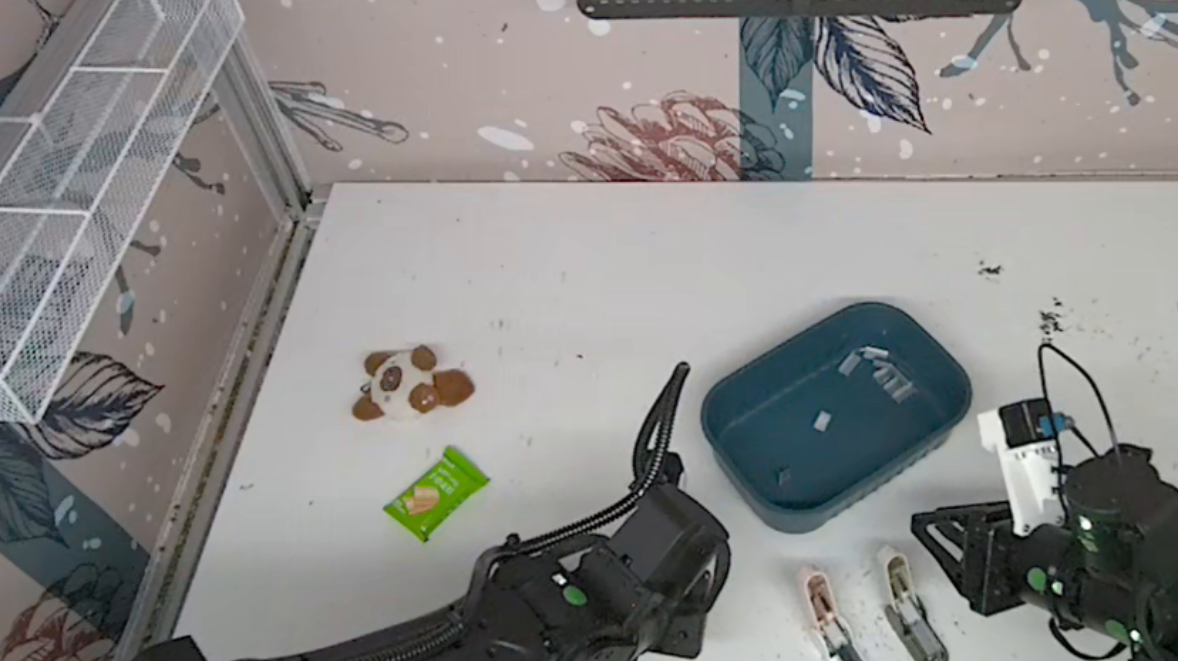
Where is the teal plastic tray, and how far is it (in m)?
(847, 402), 1.041 m
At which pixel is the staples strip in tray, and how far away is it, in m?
(878, 361), 1.063 m
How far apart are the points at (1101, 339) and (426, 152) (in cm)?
80.2
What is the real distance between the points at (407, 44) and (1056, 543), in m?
0.84
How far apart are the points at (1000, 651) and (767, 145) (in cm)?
62.6
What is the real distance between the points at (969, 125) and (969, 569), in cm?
63.2
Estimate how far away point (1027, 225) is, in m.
1.19
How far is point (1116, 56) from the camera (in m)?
1.16
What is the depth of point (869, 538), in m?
0.95
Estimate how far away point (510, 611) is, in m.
0.59
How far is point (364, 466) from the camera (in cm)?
101.2
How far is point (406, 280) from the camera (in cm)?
115.6
